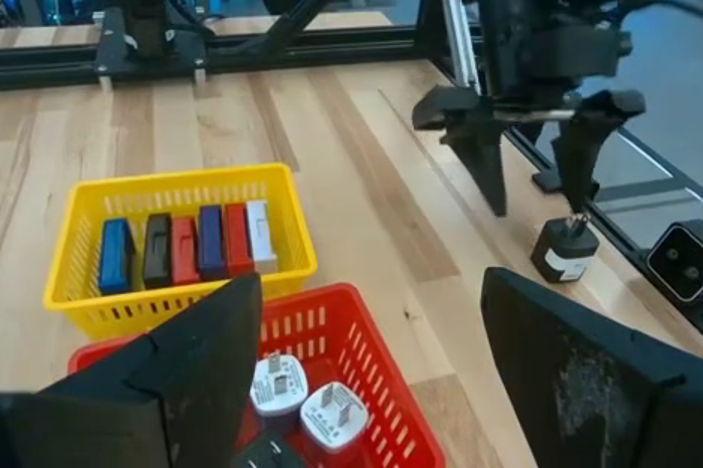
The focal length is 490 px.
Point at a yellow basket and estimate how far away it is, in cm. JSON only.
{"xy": [108, 317], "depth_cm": 27.5}
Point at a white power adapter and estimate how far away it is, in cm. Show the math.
Position in the image: (335, 414)
Endpoints: (313, 440), (358, 396)
Span in pixels = sqrt((358 - 313)^2 + (440 - 396)^2) = 63 px
Actual span: about 3.1 cm
Distance from the camera = focal length * actual span / span in pixels = 490 * 3.1 / 63 = 24.1 cm
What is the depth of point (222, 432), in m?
0.079
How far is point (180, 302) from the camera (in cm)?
27.9
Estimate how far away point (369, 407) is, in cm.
25.9
